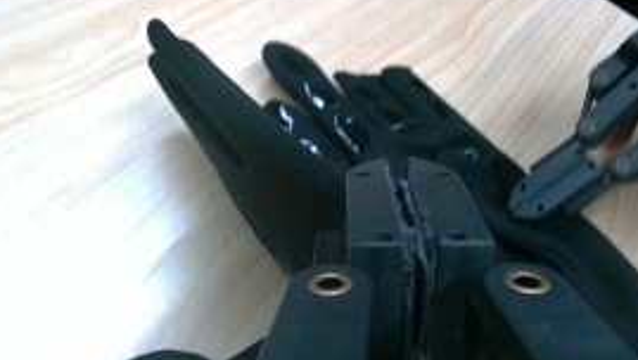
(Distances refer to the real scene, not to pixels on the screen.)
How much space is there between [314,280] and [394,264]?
0.56 inches

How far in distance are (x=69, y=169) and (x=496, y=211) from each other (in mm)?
184

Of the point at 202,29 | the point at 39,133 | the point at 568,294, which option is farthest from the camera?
the point at 202,29

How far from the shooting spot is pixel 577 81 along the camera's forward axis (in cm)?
32.1

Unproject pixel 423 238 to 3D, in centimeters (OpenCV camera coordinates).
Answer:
(1.9, 1.0, 9.0)

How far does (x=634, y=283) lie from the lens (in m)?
0.22

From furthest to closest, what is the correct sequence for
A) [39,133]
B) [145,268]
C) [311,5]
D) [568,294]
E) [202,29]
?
1. [311,5]
2. [202,29]
3. [39,133]
4. [145,268]
5. [568,294]

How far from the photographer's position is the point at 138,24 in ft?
0.90

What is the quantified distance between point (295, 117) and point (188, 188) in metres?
0.06

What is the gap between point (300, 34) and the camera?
29.3 centimetres

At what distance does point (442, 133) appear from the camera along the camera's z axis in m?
0.26

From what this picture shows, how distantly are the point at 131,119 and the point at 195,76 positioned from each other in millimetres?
53

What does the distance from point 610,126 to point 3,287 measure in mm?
243

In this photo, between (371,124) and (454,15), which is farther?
(454,15)

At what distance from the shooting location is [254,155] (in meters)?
0.18

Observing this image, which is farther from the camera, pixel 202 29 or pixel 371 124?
pixel 202 29

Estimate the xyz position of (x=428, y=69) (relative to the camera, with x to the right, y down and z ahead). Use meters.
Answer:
(0.063, -0.063, 0.296)

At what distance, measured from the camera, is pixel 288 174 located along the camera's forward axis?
16.8 centimetres

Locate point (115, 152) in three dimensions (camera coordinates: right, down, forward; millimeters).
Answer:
(-84, -11, 223)

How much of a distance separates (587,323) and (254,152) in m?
0.13

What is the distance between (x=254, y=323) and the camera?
189 mm

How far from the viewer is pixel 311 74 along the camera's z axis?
25.9 cm

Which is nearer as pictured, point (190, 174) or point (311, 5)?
point (190, 174)
